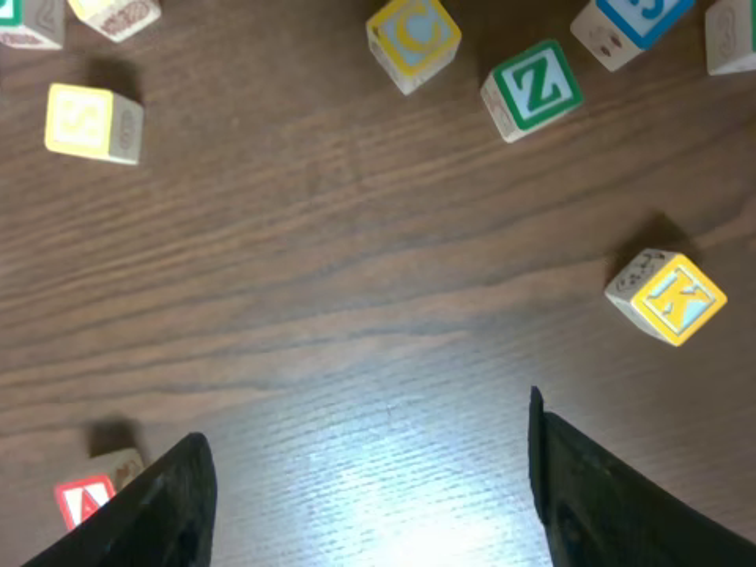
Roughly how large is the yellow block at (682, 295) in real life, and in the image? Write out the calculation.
Actual size ≈ 3.0 cm
Edges: (652, 326), (703, 275)
Size in pixels = sqrt((703 - 652)^2 + (326 - 275)^2) = 72 px
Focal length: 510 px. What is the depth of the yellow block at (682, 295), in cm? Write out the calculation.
Depth = focal length * actual size / size in pixels = 510 * 3.0 / 72 = 21.2 cm
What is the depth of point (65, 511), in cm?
25.1
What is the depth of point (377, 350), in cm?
26.2
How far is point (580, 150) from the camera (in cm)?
24.4
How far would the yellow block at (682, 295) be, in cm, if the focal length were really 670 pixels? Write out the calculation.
Depth = focal length * actual size / size in pixels = 670 * 3.0 / 72 = 27.9 cm
